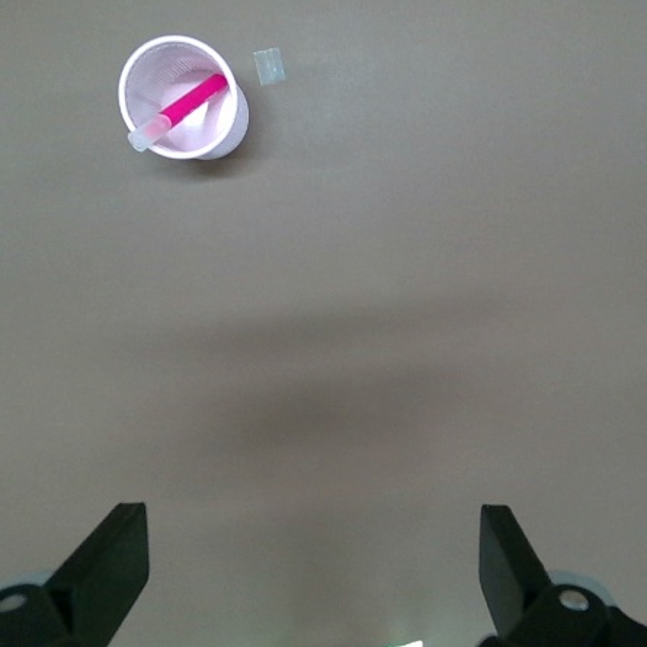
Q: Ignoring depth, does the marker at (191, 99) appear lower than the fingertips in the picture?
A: No.
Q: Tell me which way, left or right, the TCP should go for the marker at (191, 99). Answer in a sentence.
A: Aligning the TCP with the marker at (191, 99) requires a shift to the left.
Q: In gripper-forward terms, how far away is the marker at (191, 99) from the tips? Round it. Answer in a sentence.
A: Ignoring sideways offset, the marker at (191, 99) is ahead of the fingertips along the gripper's axis by 13 inches.
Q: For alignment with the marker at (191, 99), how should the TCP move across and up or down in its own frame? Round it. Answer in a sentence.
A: To line the gripper up with the marker at (191, 99) in its own frame, it should move 5 inches left and 8 inches up.
